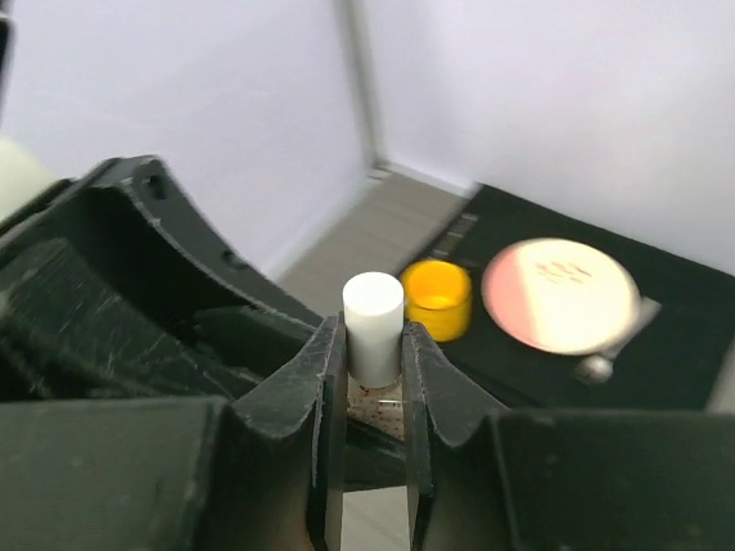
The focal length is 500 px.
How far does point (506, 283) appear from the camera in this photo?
0.753 meters

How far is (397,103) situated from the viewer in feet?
2.944

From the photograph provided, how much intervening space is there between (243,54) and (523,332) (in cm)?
55.8

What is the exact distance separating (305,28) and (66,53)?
36.3 centimetres

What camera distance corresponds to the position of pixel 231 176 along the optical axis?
31.05 inches

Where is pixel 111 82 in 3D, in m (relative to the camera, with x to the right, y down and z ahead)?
(-0.299, -0.225, 0.594)

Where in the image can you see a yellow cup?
(436,298)

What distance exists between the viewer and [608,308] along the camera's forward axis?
0.697m

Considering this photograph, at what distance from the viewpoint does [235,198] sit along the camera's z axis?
0.811 m

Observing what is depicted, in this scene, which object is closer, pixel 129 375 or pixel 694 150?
pixel 129 375

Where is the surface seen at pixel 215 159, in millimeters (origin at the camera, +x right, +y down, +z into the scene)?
(-224, -171, 750)

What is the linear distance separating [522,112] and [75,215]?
0.728 metres

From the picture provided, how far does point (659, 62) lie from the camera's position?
58.7 centimetres

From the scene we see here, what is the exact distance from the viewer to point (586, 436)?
0.107 ft

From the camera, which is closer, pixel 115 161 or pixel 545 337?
pixel 115 161

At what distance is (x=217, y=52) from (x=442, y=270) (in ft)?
1.406

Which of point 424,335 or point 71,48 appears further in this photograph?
point 71,48

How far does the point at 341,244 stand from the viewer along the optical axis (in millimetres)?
878
